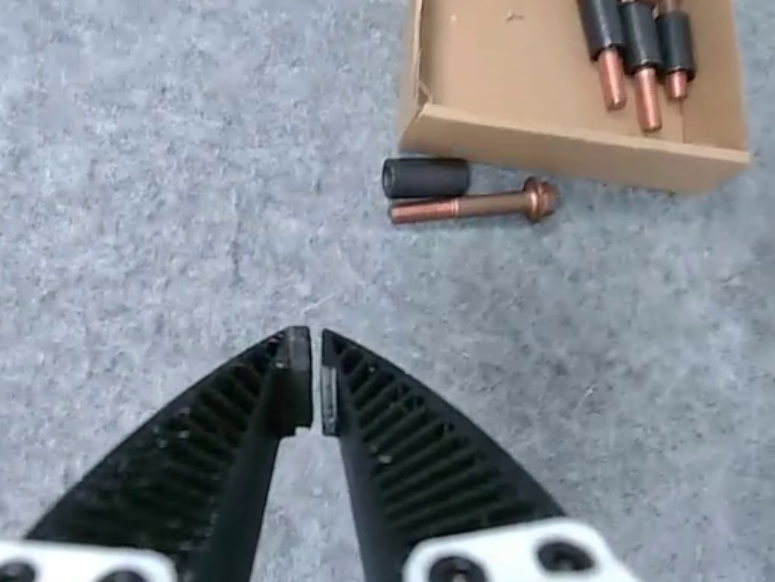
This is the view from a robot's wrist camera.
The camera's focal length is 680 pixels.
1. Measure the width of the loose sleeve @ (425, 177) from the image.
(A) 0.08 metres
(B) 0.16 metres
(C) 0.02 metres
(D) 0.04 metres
C
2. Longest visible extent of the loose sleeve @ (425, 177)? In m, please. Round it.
0.04 metres.
